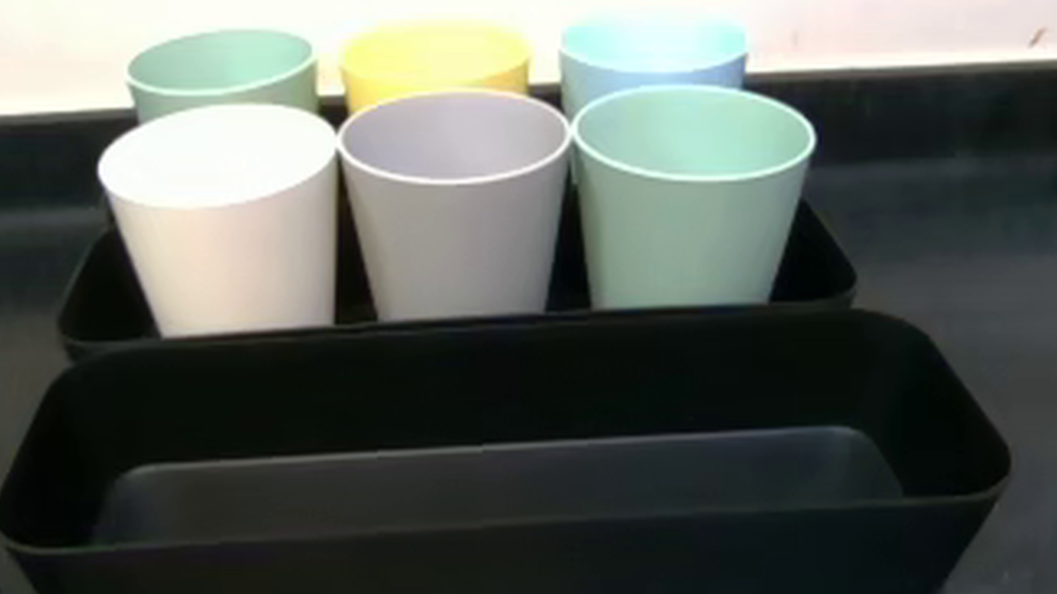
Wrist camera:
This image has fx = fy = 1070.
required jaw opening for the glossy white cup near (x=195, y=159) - 64 millimetres
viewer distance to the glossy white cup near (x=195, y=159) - 352 millimetres
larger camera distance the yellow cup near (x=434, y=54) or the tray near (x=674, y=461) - the yellow cup
